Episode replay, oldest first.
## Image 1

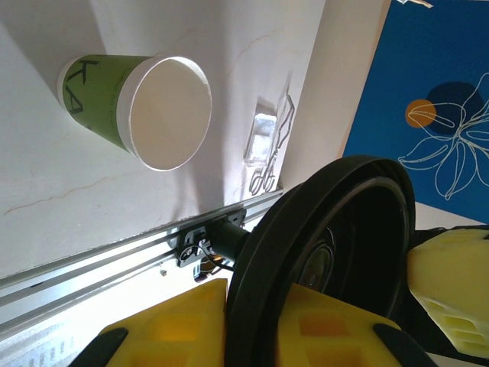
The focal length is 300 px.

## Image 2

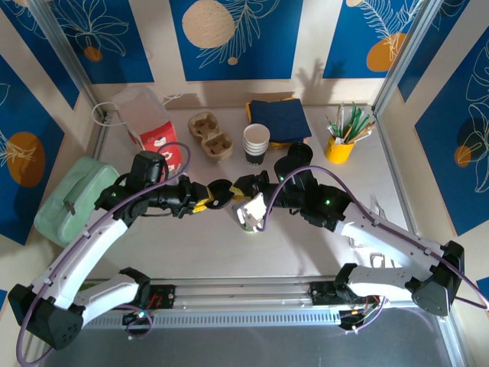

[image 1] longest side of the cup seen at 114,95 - 11.9cm
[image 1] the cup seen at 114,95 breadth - 7.1cm
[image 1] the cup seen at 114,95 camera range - 20.3cm
